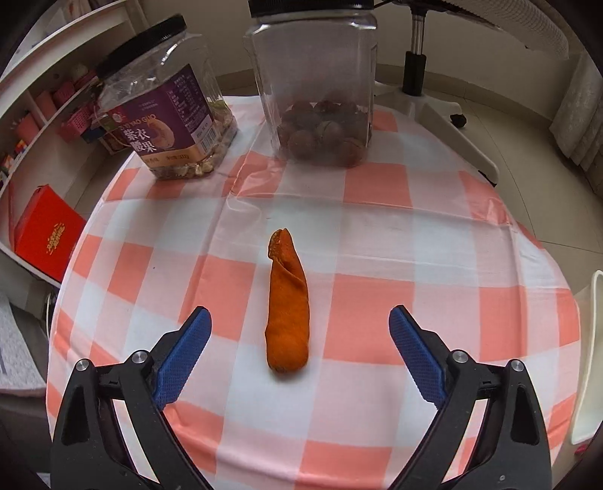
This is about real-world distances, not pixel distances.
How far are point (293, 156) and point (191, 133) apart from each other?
0.098m

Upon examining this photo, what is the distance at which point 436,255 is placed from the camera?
149 mm

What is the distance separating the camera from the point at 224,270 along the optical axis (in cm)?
16.3

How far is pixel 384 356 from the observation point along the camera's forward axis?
12.6 cm

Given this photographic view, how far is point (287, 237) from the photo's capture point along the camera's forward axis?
5.73 inches

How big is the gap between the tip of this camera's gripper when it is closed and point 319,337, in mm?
24

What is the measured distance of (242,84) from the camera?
2.934 feet

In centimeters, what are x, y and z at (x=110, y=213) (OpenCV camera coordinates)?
(-25.1, -4.3, 22.7)

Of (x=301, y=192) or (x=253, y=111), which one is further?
(x=253, y=111)

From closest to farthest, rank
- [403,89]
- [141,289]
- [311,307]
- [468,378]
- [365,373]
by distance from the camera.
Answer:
[468,378]
[365,373]
[311,307]
[141,289]
[403,89]

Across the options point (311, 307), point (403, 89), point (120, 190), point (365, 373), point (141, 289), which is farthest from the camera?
point (403, 89)

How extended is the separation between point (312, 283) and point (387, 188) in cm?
10.1

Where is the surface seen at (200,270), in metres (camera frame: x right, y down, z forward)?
(-0.079, 0.018, 0.168)

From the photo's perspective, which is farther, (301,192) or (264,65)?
(301,192)

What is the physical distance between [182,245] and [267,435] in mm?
162

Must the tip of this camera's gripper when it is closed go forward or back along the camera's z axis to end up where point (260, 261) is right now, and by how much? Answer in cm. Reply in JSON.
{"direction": "forward", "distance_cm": 3.6}

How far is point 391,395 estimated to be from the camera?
0.114m

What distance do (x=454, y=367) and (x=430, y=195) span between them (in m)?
0.150

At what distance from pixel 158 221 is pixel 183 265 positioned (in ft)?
0.223

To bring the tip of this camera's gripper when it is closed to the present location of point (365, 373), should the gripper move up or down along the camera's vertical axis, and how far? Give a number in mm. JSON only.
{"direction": "down", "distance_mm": 41}

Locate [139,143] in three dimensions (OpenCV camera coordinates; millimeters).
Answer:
(-163, -103, 174)

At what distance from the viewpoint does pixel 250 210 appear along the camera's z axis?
0.606 feet

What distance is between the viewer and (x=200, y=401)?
4.88 inches

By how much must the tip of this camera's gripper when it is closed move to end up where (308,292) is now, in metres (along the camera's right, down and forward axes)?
(0.003, -0.006, 0.023)

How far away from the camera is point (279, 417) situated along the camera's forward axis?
0.116 m

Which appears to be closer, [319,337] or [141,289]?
[319,337]

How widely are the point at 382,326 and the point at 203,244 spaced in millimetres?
148
